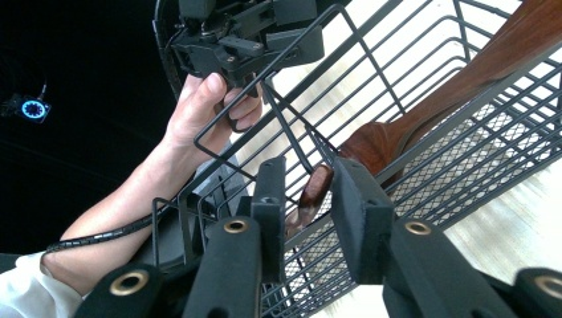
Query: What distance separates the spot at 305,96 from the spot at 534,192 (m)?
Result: approx. 0.240m
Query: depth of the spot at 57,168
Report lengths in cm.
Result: approx. 93.9cm
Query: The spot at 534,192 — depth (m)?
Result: approx. 0.183m
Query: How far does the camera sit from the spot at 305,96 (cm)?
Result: approx. 35.7cm
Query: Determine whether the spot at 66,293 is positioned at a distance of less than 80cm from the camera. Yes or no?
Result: yes
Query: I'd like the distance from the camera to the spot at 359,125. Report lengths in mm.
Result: approx. 289mm
